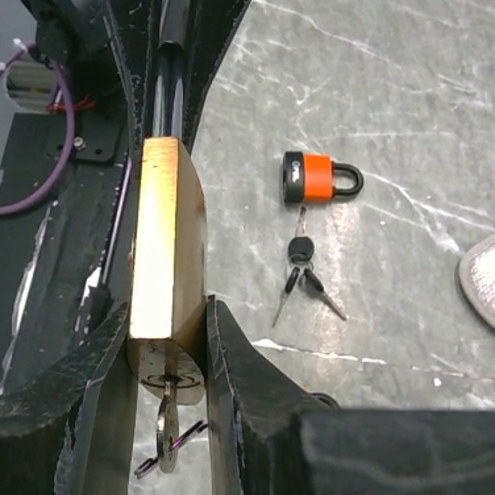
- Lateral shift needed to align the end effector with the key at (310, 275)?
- 10.7 cm right to line up with the key at (310, 275).
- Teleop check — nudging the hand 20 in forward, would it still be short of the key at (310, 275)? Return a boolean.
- false
